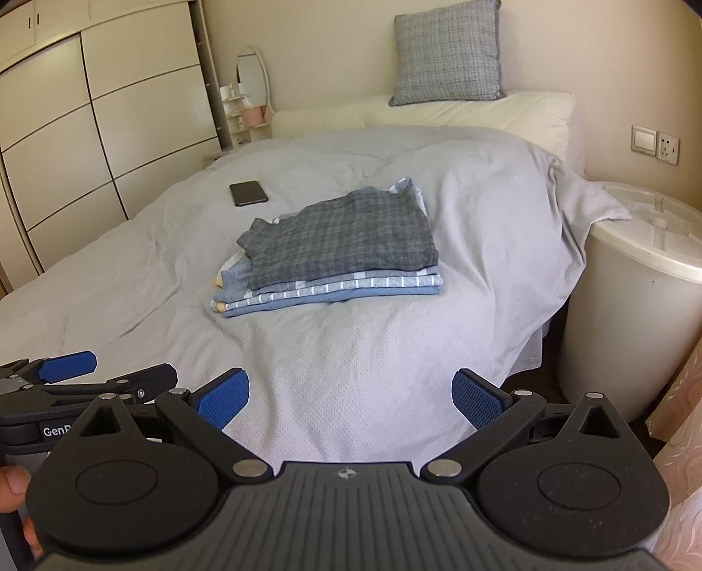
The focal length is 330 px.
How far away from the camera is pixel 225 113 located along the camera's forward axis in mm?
2045

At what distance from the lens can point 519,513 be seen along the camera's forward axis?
4.2 cm

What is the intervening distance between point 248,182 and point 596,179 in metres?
1.029

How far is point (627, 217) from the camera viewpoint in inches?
18.92

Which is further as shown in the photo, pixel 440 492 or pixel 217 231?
pixel 217 231

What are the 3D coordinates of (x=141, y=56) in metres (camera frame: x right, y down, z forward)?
(-1.512, -1.780, 1.531)

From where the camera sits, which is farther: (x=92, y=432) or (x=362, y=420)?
(x=362, y=420)

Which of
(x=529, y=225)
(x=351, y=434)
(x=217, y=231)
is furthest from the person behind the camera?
(x=217, y=231)

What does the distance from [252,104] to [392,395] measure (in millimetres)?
2186

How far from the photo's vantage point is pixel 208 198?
758 mm

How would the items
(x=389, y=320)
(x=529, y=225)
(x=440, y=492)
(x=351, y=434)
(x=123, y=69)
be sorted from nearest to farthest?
(x=440, y=492) < (x=351, y=434) < (x=389, y=320) < (x=529, y=225) < (x=123, y=69)

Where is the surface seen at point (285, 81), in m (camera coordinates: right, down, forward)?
(-0.363, -1.249, 1.557)

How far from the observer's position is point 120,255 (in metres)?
0.811

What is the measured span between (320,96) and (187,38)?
1.474 m

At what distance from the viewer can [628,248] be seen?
0.421 meters

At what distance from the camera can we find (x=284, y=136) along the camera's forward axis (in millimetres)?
1486

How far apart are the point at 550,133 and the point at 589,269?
0.408 m

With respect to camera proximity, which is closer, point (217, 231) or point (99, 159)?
point (217, 231)

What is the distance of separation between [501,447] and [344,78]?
5.257 ft

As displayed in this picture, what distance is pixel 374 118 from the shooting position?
3.502 feet

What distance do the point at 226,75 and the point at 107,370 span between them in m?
2.430

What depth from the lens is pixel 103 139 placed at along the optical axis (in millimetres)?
1654

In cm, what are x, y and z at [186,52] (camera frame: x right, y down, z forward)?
(-123.2, -188.5, 174.2)
